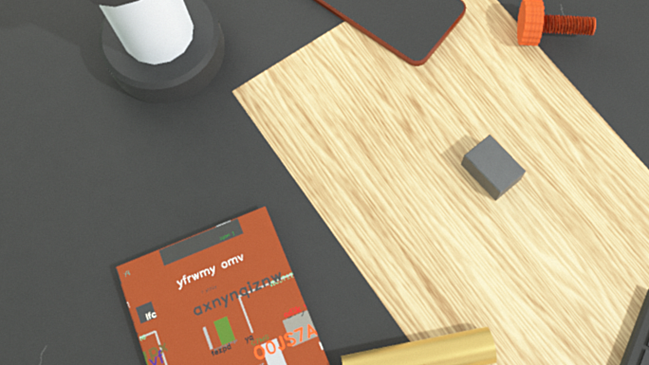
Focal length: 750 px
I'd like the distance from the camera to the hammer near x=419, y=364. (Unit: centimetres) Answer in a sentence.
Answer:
From where the picture was taken, the hammer near x=419, y=364 is about 53.8 cm away.
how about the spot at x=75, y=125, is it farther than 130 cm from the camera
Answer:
no
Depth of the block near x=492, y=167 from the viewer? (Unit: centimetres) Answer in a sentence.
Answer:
From the viewpoint of this photo, the block near x=492, y=167 is 58.5 cm away.
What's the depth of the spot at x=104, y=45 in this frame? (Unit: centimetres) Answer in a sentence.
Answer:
The camera's distance to the spot at x=104, y=45 comes out to 62.2 cm.
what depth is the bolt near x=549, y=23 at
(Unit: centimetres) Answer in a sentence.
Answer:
The bolt near x=549, y=23 lies at roughly 62.1 cm from the camera.
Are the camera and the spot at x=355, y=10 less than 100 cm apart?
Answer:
yes
